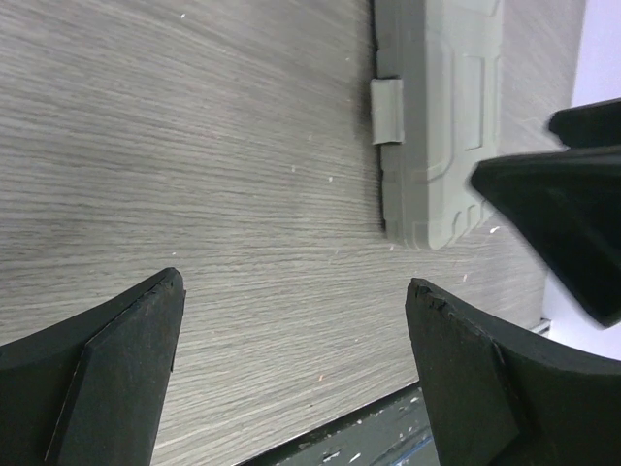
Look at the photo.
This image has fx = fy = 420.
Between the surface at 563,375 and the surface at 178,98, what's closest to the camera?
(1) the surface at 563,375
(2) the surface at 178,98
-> 1
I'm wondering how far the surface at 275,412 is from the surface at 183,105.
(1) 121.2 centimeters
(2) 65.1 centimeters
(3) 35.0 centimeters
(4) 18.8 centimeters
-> 4
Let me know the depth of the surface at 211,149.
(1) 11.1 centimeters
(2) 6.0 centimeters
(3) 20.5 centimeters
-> 3
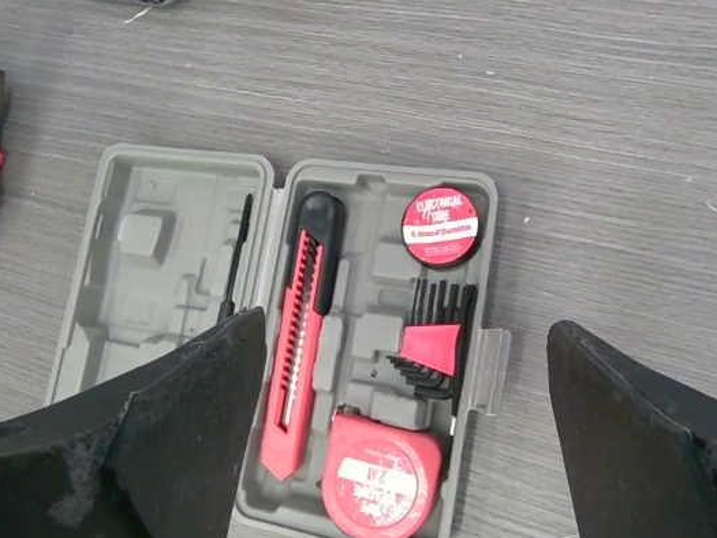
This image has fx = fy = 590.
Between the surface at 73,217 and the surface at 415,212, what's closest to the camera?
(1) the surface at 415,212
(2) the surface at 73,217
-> 1
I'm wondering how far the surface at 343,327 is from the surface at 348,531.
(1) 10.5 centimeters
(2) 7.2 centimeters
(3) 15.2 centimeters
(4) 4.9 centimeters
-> 1
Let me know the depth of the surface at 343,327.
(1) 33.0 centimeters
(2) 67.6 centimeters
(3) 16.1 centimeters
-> 1
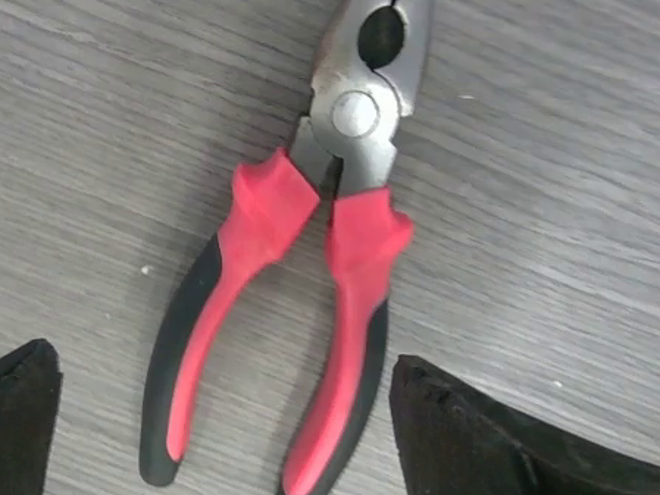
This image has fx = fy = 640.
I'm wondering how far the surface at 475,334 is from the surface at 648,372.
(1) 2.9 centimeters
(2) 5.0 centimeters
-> 2
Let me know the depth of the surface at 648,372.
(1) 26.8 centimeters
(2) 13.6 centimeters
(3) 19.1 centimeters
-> 3
